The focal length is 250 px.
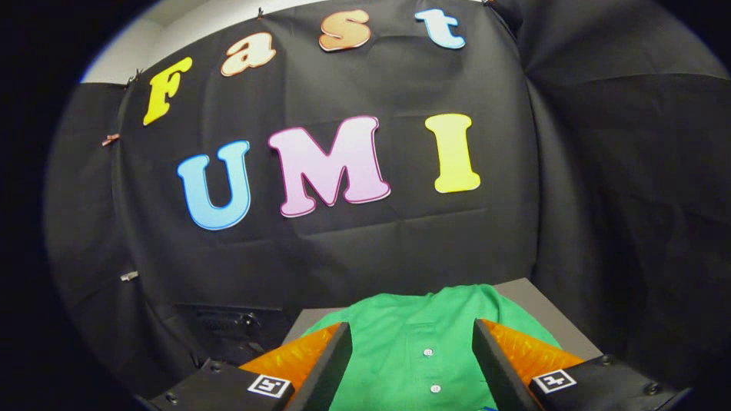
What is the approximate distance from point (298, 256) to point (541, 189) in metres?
0.87

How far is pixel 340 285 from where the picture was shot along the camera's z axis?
799 millimetres

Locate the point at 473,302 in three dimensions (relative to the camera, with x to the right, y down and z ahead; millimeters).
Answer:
(127, 136, 264)

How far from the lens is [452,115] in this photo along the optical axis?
29.59 inches

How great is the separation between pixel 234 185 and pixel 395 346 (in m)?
0.77

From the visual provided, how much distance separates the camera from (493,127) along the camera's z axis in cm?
74.2

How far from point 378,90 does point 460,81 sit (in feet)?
0.96

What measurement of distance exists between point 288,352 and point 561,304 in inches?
38.04

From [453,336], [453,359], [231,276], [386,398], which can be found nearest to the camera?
[386,398]

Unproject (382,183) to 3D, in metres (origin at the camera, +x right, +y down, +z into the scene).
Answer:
(0.051, -0.077, 0.781)

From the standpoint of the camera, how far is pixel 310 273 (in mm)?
796

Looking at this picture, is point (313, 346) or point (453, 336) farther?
point (453, 336)

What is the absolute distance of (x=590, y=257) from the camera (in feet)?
1.77

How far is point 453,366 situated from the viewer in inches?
6.63

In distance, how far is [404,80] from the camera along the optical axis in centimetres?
75.3

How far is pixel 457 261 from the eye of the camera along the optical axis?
0.79 metres

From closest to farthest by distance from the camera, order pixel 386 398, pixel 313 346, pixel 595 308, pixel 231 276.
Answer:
pixel 313 346
pixel 386 398
pixel 595 308
pixel 231 276

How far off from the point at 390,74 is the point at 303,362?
0.89 m

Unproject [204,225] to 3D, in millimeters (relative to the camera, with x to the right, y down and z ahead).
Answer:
(-597, 70, 779)

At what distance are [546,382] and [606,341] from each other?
0.93 meters

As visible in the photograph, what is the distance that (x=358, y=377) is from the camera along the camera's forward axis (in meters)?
0.19

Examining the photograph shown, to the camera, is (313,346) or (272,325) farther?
(272,325)

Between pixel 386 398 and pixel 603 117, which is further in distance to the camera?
pixel 603 117
